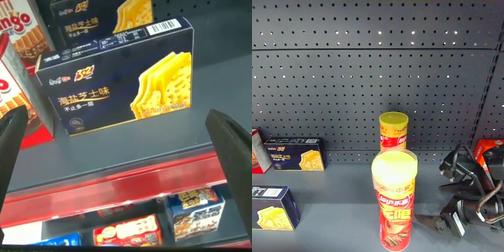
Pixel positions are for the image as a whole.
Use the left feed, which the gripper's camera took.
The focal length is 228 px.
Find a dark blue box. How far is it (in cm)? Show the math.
Location: (115, 83)
Edges: (48, 95), (192, 59)
Size in the image = sqrt((192 - 48)**2 + (95 - 59)**2) = 148 px
True size ~ 16.0 cm
Depth = focal length * true size / size in the image = 228 * 16.0 / 148 = 24.6 cm
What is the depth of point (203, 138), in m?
0.250
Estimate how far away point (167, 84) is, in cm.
25.5
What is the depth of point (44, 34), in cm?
38.2
